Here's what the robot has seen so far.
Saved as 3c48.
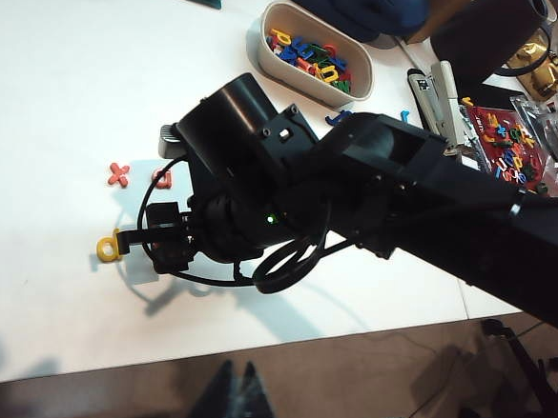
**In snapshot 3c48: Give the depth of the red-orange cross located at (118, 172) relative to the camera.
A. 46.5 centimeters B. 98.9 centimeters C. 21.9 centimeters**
A. 46.5 centimeters

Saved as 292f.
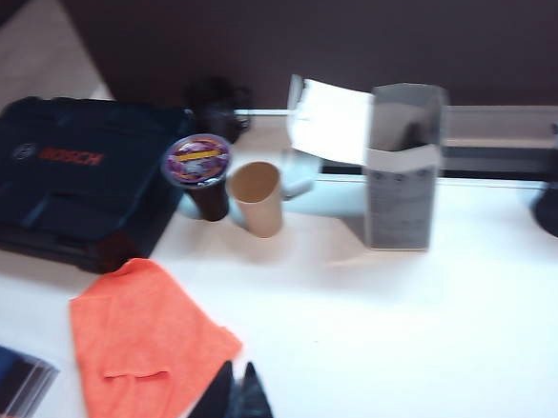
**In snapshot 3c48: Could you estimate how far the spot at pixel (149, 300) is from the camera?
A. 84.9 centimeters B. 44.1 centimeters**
B. 44.1 centimeters

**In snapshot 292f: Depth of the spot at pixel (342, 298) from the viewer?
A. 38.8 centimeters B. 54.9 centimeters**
B. 54.9 centimeters

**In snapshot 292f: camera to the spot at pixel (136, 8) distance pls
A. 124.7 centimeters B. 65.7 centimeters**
B. 65.7 centimeters

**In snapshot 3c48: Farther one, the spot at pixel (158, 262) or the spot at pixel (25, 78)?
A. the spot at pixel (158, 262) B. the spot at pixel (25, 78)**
B. the spot at pixel (25, 78)

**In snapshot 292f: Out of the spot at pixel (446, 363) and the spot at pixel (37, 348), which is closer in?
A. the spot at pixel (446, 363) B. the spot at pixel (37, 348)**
A. the spot at pixel (446, 363)

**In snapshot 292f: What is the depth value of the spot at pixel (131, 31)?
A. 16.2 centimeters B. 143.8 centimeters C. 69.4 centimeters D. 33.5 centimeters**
C. 69.4 centimeters

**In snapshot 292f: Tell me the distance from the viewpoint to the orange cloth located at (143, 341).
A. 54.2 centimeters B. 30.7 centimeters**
A. 54.2 centimeters

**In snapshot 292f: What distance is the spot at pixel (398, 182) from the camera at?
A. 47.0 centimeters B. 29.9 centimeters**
A. 47.0 centimeters

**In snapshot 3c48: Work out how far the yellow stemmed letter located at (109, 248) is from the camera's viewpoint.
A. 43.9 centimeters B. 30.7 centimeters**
A. 43.9 centimeters

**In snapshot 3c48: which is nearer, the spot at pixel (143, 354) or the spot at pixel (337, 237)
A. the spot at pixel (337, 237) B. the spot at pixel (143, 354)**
B. the spot at pixel (143, 354)

